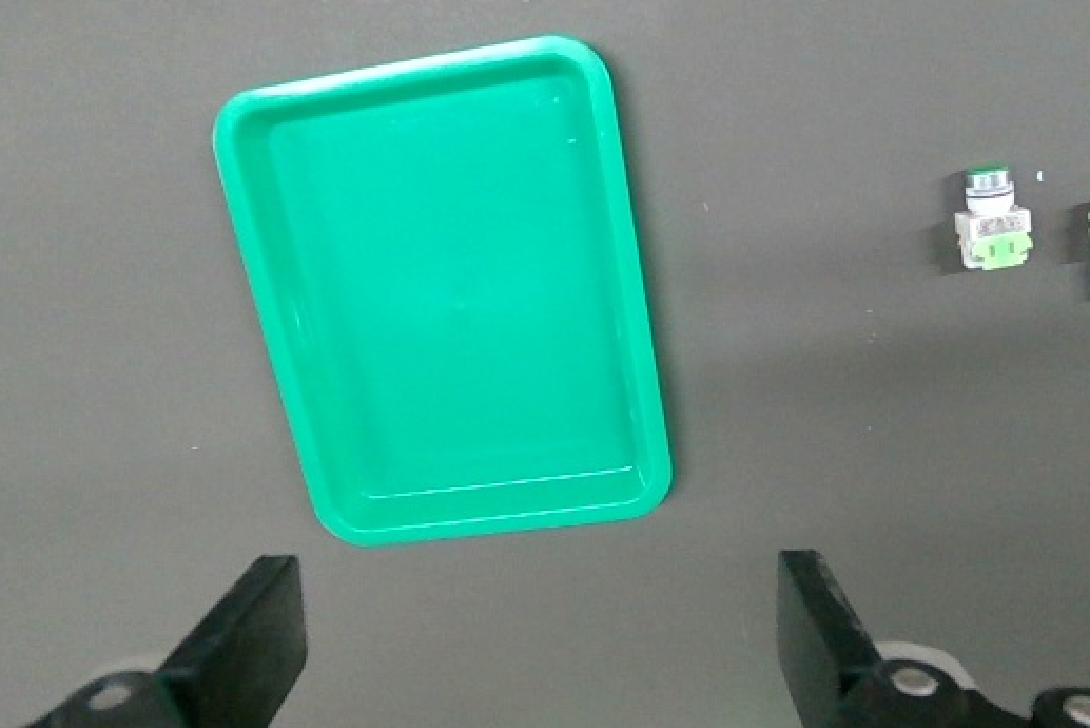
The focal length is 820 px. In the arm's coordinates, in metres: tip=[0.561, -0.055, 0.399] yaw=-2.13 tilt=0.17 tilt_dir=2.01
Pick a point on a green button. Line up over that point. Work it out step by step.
Green button: at (996, 224)
Spot straight below the gripper: (632, 260)
Gap right in the image ≈ 0.225 m
Gap up in the image ≈ 0.023 m
Image right, in the arm's axes = (cos(yaw), sin(yaw)) = (cos(-2.13), sin(-2.13)) = (-0.531, -0.848)
Image up, in the arm's axes = (-sin(yaw), cos(yaw)) = (0.848, -0.531)
Move = gap right × image right + gap up × image up = 0.225 × (-0.531, -0.848) + 0.023 × (0.848, -0.531) = (-0.100, -0.203) m
Goal = tip + move = (0.561, -0.055) + (-0.100, -0.203) = (0.461, -0.258) m
Distance to move = √((-0.100)² + (-0.203)²) = 0.226 m
Lined up already (within 0.02 m)? 0.226 ≥ 0.02, so no
